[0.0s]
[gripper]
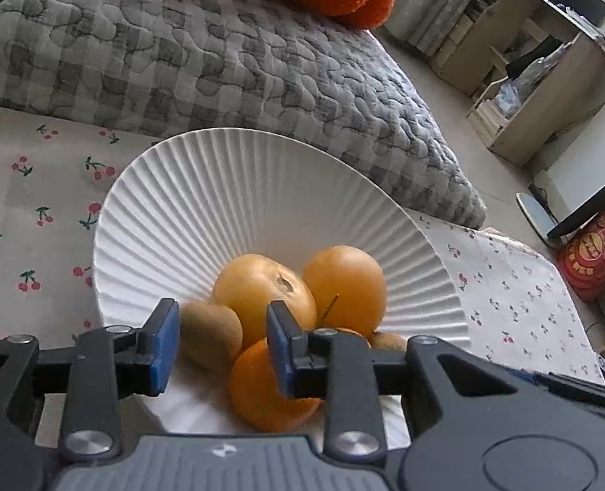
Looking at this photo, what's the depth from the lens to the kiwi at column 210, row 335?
About 169 mm

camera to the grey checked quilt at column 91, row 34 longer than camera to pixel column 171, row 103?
No

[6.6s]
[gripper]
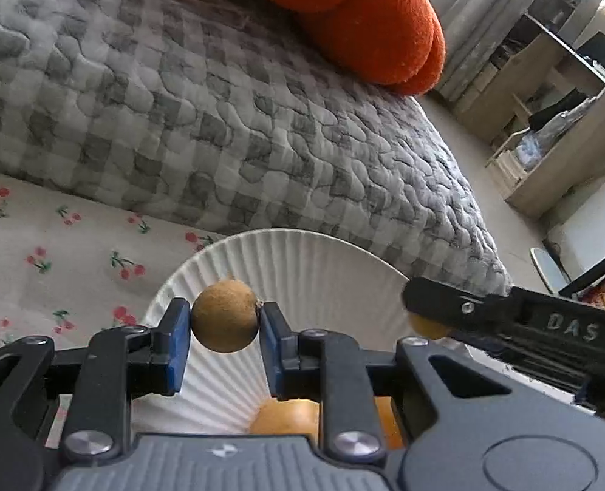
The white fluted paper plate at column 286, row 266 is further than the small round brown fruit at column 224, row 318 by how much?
About 98 mm

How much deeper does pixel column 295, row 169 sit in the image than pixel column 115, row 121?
About 59 mm

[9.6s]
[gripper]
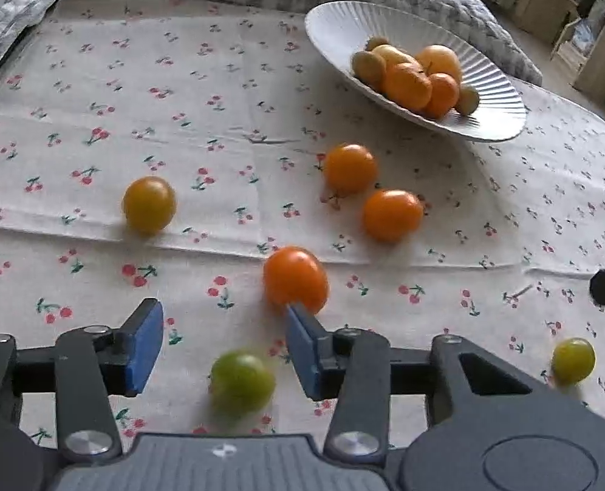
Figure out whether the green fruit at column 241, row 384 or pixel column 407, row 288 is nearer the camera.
The green fruit at column 241, row 384

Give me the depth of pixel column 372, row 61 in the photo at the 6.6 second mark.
About 349 mm

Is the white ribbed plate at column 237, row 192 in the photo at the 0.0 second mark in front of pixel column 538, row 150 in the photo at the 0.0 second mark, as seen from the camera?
Yes

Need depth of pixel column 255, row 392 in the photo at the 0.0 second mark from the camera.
About 164 mm

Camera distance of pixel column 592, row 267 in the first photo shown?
About 1408 mm

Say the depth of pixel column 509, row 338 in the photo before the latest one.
About 159 mm

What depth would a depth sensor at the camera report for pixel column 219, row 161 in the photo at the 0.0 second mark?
About 246 mm

